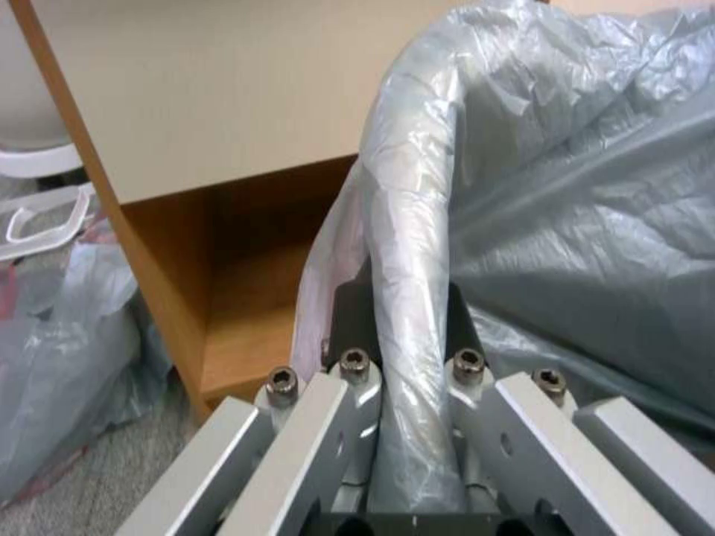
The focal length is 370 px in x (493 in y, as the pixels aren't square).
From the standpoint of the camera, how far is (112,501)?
437mm

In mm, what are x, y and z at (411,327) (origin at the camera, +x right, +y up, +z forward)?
(14, -12, 97)

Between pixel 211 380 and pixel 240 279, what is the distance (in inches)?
5.62

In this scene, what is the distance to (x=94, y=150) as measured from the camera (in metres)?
0.279

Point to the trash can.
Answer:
[414, 245]

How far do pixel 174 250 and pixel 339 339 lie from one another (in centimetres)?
36.9

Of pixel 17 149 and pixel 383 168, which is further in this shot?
pixel 17 149

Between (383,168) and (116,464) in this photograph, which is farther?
(116,464)

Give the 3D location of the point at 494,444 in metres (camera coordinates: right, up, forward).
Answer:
(0.032, -0.031, 0.083)

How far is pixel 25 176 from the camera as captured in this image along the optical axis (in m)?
0.804

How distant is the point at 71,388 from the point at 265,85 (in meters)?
0.342

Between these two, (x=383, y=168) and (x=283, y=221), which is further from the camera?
(x=283, y=221)

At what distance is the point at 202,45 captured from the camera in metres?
0.259

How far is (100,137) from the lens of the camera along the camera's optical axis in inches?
10.78

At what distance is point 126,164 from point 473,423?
30.5 centimetres

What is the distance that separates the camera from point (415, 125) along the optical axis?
11.5 cm

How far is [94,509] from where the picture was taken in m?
0.432

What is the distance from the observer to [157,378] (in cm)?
50.6
